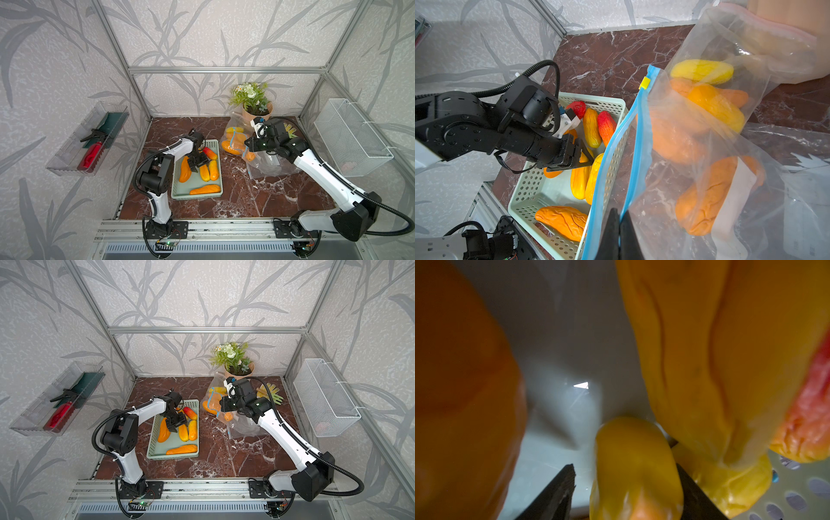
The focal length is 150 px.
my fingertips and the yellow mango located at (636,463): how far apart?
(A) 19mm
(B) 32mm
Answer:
(B) 32mm
